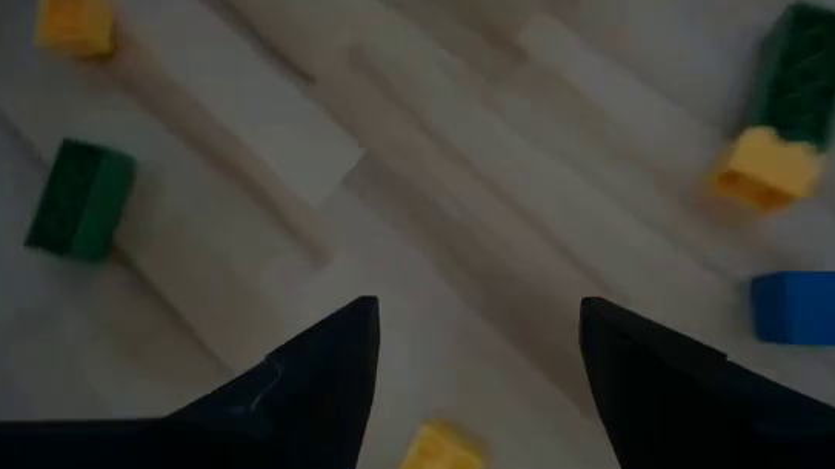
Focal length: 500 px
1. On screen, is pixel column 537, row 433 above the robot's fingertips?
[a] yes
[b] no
b
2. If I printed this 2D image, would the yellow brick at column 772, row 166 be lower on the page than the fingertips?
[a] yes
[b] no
b
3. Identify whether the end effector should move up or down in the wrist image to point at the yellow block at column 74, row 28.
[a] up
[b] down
a
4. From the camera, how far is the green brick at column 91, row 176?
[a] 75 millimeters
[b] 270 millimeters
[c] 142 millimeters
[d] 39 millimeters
b
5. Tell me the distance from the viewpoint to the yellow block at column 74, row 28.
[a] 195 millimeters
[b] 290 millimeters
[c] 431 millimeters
b
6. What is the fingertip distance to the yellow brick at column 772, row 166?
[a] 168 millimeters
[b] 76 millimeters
a
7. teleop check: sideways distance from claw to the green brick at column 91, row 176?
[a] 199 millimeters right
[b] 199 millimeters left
b
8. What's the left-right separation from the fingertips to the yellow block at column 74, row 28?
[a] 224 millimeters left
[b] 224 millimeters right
a
